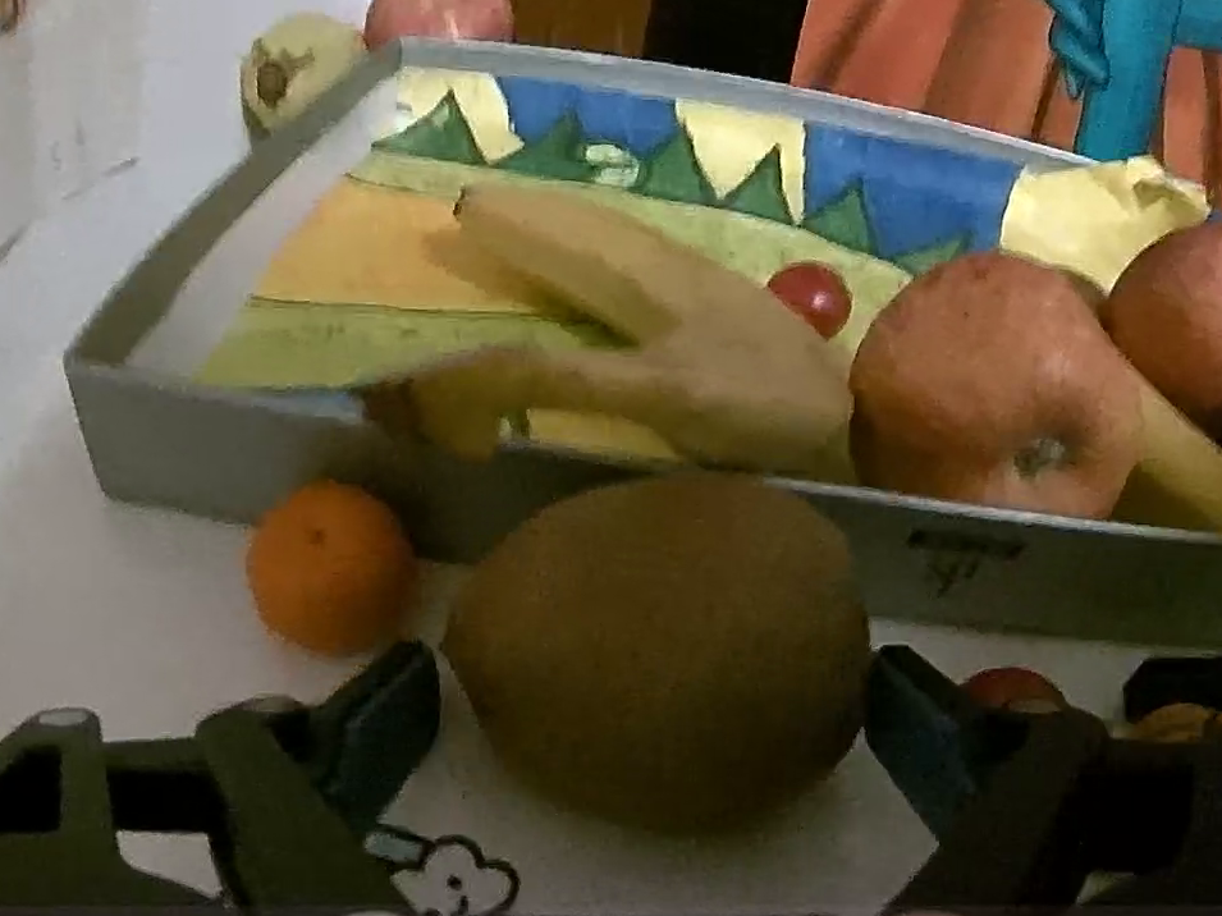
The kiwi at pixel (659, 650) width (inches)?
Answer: 2.3 inches
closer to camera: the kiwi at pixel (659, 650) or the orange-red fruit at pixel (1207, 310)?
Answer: The kiwi
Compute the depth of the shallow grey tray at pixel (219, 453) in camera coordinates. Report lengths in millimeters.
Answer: 171 millimeters
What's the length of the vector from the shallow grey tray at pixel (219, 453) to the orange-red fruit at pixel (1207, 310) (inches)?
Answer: 9.4 inches
